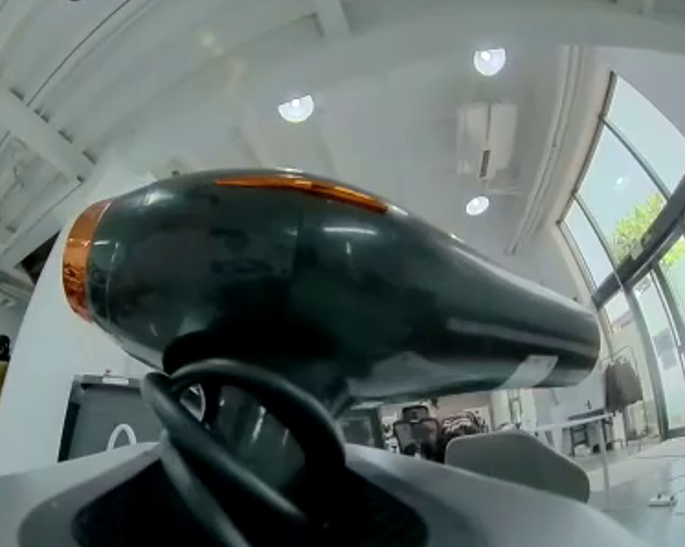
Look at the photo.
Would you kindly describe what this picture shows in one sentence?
A dark hair dryer with orange trim and a black cord is seen close up in a bright room with a white ceiling, lit lamps and tall windows.

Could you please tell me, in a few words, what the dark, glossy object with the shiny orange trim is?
A hair dryer

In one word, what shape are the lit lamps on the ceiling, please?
Round

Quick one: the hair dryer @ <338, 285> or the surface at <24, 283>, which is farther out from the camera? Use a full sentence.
Of the surface at <24, 283> and the hair dryer @ <338, 285>, the more distant from the viewpoint is the surface at <24, 283>.

